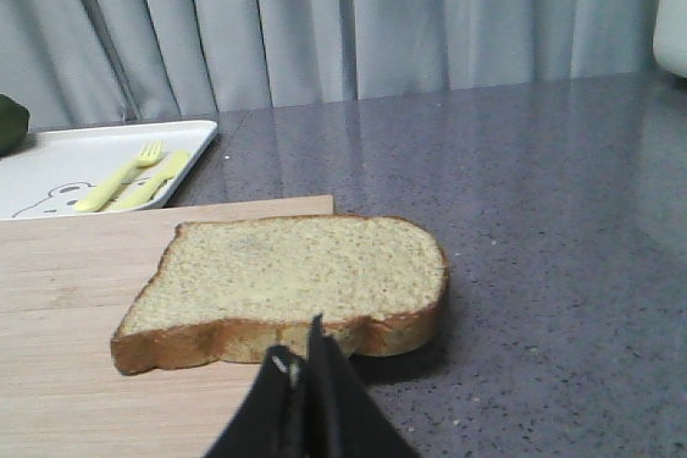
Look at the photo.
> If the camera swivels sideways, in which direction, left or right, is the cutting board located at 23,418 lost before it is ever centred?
right
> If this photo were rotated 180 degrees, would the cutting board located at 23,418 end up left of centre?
no
